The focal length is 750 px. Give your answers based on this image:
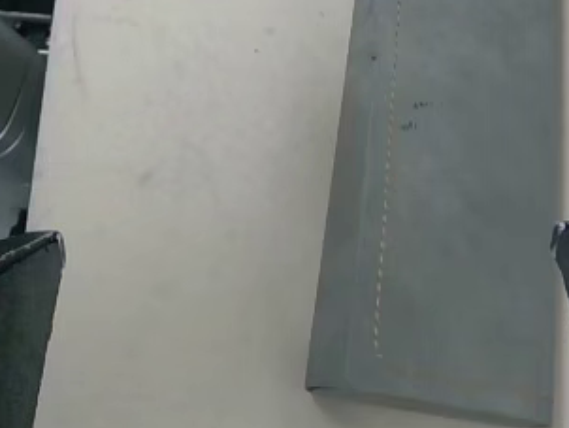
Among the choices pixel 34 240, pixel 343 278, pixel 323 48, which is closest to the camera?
pixel 34 240

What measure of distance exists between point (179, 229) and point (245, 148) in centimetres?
3.1

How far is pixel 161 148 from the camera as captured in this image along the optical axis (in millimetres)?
211

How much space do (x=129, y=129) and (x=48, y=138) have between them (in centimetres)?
2.3

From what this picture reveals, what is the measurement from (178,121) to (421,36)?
0.072 meters

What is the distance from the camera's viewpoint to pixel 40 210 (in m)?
0.202

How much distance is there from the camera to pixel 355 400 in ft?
0.624

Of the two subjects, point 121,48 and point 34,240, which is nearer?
point 34,240

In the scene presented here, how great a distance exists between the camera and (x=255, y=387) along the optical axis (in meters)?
0.198

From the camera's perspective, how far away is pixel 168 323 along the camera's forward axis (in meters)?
0.199

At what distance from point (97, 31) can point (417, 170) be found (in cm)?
10.3

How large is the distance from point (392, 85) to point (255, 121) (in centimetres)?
4.2

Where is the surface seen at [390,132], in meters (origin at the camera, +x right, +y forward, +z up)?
(0.028, 0.197, 0.021)

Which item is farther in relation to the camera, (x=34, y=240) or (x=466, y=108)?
(x=466, y=108)

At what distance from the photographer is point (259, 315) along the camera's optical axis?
203 mm

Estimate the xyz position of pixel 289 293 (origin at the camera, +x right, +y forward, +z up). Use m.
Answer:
(0.001, 0.207, -0.022)

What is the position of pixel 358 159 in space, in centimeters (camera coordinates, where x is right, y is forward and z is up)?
(1.9, 19.6, 1.4)

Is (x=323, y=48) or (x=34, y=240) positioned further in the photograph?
(x=323, y=48)

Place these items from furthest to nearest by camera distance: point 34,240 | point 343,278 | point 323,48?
point 323,48 → point 343,278 → point 34,240

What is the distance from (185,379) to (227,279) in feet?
0.094

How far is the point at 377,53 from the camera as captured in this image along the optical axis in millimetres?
204

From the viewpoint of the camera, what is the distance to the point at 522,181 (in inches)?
7.90

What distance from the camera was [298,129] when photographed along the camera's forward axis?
22.0 centimetres
